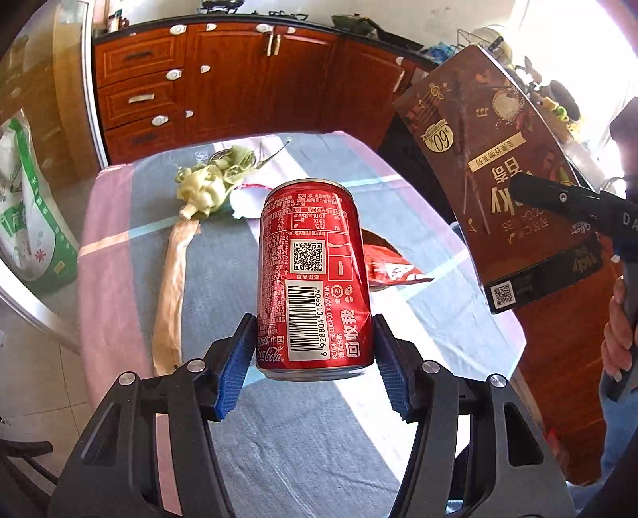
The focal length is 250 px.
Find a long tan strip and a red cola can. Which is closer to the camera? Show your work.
Long tan strip: pixel (172, 295), depth ≈ 21.1 cm
Red cola can: pixel (314, 275), depth ≈ 10.4 cm
Depths: 10.4 < 21.1
Closer: red cola can
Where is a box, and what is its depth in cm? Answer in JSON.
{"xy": [503, 175], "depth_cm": 12.0}
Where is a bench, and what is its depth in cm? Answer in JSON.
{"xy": [132, 255], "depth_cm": 23.5}
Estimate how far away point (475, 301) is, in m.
0.317
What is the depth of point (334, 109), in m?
1.235
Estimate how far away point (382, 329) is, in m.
0.102
